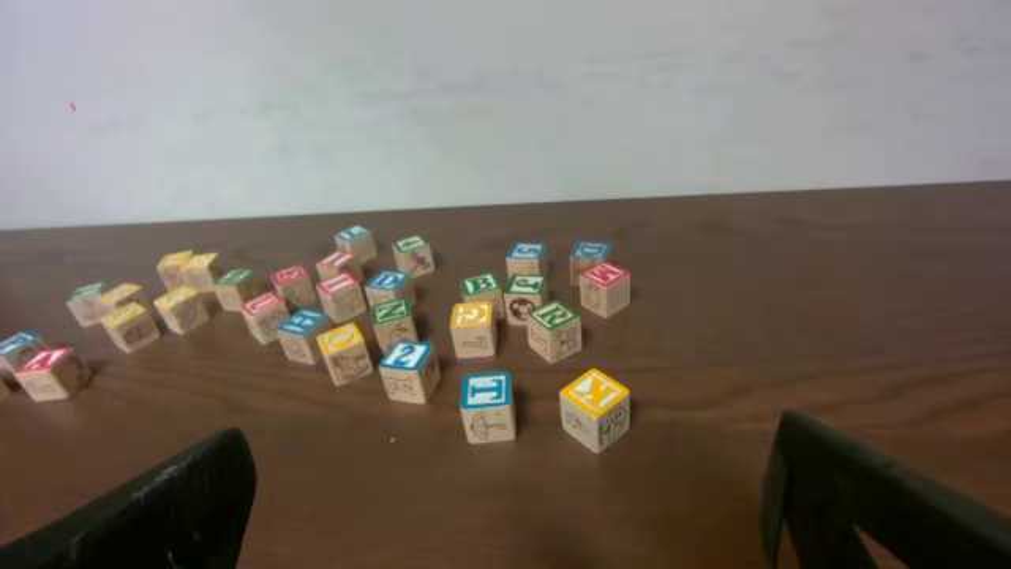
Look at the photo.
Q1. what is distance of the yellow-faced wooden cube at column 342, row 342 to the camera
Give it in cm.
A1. About 37.1cm.

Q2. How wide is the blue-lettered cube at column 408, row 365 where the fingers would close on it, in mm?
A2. About 40mm.

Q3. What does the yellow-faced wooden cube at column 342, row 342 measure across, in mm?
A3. About 29mm.

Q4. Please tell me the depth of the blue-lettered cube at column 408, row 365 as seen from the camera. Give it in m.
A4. About 0.338m.

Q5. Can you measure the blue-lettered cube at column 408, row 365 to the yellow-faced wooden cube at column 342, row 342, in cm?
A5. About 6.5cm.

